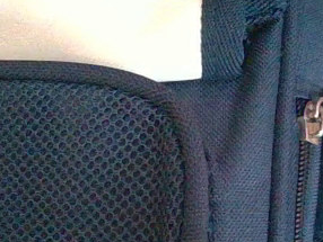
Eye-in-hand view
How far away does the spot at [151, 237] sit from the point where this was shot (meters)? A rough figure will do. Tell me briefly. The estimated depth of the spot at [151, 237] from the camera is 0.10m.
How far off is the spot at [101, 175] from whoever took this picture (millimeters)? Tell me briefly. The z-distance from the camera to the spot at [101, 175] is 107mm.
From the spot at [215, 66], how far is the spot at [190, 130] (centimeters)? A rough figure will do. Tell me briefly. The real-world distance between the spot at [215, 66] and the spot at [190, 130] is approximately 4cm.
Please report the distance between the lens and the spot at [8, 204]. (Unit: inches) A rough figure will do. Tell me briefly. The spot at [8, 204] sits 4in from the camera.
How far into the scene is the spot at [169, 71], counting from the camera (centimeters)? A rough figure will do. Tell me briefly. The estimated depth of the spot at [169, 71] from the camera is 13cm.
